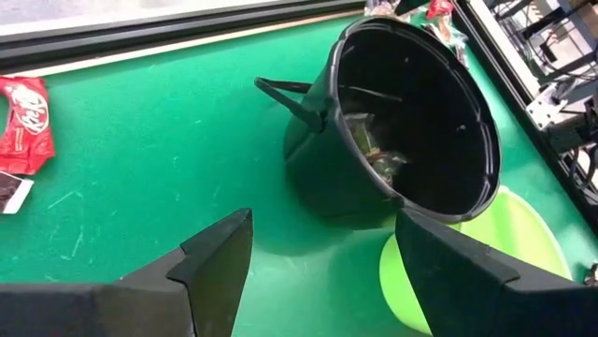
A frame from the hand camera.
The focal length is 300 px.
Q: The red bar at [26, 111]: how far in front of the fingers, along the direction the hand points in mm?
A: Around 127 millimetres to go.
Q: Where's the red bar at [26, 111] relative to the claw, left or right?
A: I'm going with left.
Q: Need the vertical delta between the gripper's pointing axis and the red bar at [26, 111] in tool coordinates. Answer in mm.
A: 21 millimetres up relative to the gripper axis.
